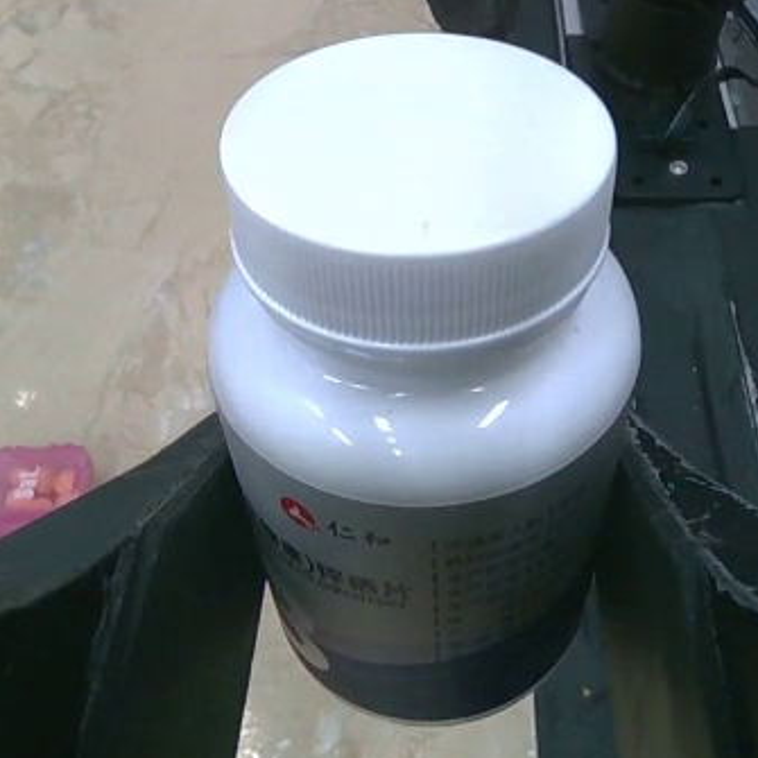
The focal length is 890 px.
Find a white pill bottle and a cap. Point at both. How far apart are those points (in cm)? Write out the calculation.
White pill bottle: at (426, 322), depth ~ 7.8 cm
Cap: at (419, 179), depth ~ 8.0 cm
Difference across the image ~ 1.3 cm
Depth difference = 8.0 - 7.8 = 0.2 cm
Total distance = sqrt(difference across the image**2 + depth difference**2) = sqrt(1.3**2 + 0.2**2) = 1.3 cm
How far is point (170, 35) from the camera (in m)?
0.506
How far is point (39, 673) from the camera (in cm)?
6.6
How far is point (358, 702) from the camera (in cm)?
12.5
